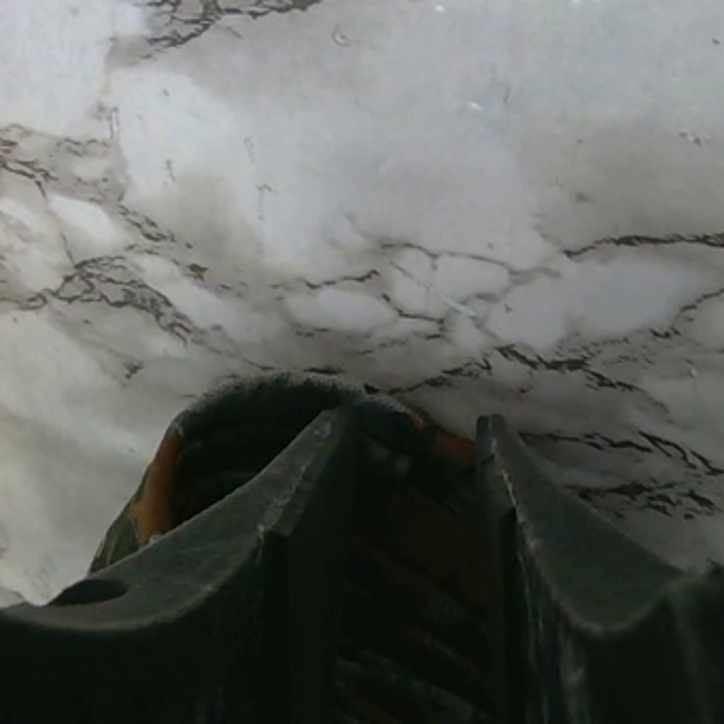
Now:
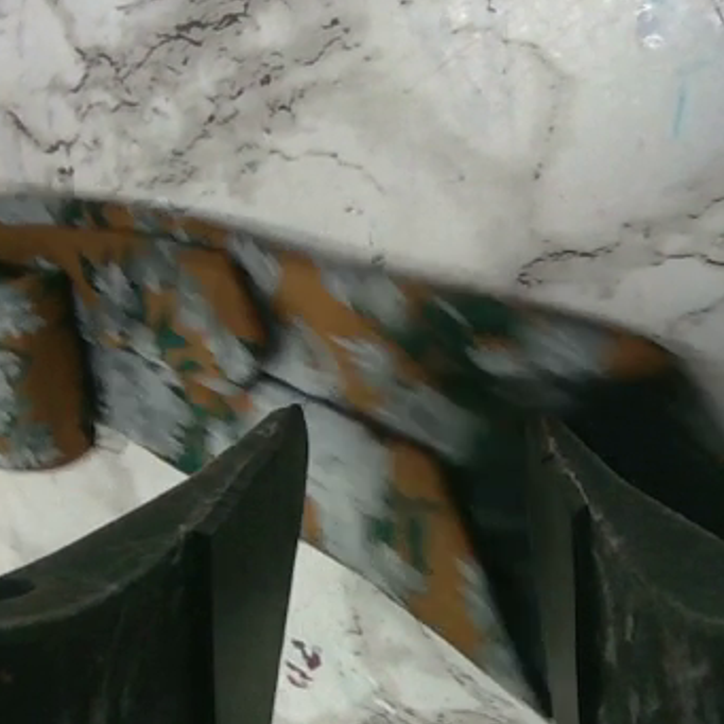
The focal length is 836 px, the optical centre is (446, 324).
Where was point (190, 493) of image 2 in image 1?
on the gripper
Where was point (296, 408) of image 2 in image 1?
moved
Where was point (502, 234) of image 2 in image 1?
out of view
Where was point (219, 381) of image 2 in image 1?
out of view
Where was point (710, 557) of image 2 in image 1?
on the gripper
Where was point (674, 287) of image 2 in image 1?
out of view
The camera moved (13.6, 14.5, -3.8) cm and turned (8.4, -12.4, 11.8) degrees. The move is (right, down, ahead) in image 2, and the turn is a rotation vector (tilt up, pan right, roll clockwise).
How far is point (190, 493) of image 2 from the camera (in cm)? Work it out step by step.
Match in image 1: it moves with the camera, so can't triangulate
Depth by eye ≈ 10.5 cm
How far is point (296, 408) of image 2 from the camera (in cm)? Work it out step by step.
Match in image 1: it moved, so can't triangulate
Depth by eye ≈ 14.7 cm
